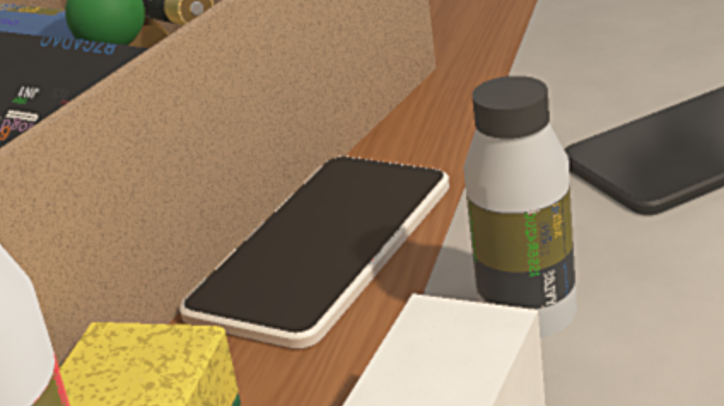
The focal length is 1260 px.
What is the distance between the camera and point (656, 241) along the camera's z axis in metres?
0.580

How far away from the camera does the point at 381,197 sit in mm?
631

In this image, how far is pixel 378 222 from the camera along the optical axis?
2.001 feet

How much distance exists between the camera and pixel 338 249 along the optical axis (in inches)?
23.36

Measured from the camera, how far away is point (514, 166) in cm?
49.1

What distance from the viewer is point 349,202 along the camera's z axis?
0.631 metres
